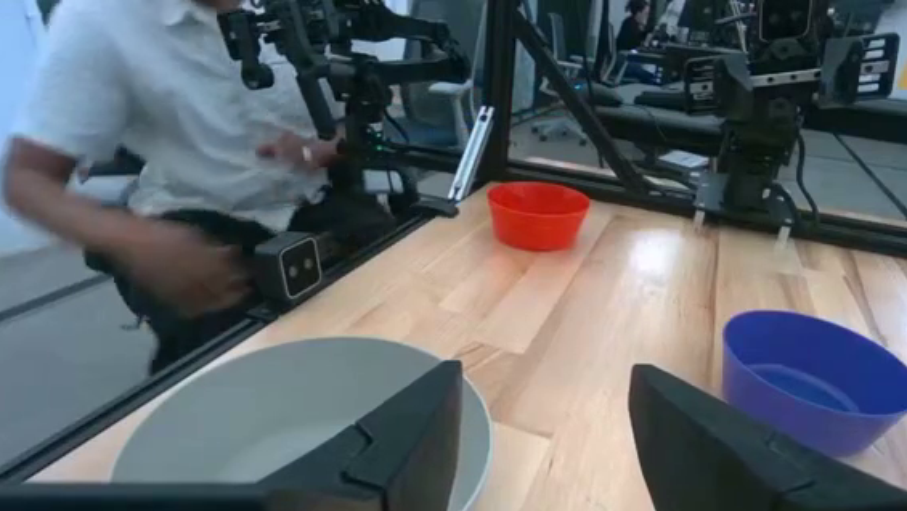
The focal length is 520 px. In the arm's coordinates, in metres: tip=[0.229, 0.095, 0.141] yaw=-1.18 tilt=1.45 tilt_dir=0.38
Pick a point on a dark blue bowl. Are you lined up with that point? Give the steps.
Dark blue bowl: pixel (817, 378)
Spot straight below the gripper: below the image
Error right in the image ≈ 0.235 m
Error up in the image ≈ 0.229 m
Image right, in the arm's axes = (cos(yaw), sin(yaw)) = (cos(-1.18), sin(-1.18)) = (0.381, -0.925)
Image up, in the arm's axes = (-sin(yaw), cos(yaw)) = (0.925, 0.381)
Move = error right × image right + error up × image up = 0.235 × (0.381, -0.925) + 0.229 × (0.925, 0.381) = (0.301, -0.130) m
New position = tip + move = (0.229, 0.095) + (0.301, -0.130) = (0.530, -0.035) m
Distance to move = √(0.301² + (-0.130)²) = 0.328 m
Lined up (within 0.02 m)? 0.328 ≥ 0.02, so no
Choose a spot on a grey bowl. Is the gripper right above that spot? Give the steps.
Grey bowl: pixel (302, 428)
Spot straight below the gripper: below the image
Error right in the image ≈ -0.125 m
Error up in the image ≈ 0.156 m
Image right, in the arm's axes = (cos(yaw), sin(yaw)) = (cos(-1.18), sin(-1.18)) = (0.381, -0.925)
Image up, in the arm's axes = (-sin(yaw), cos(yaw)) = (0.925, 0.381)
Move = error right × image right + error up × image up = -0.125 × (0.381, -0.925) + 0.156 × (0.925, 0.381) = (0.097, 0.175) m
New position = tip + move = (0.229, 0.095) + (0.097, 0.175) = (0.326, 0.270) m
Distance to move = √(0.097² + 0.175²) = 0.200 m
Lined up (within 0.02 m)? 0.200 ≥ 0.02, so no
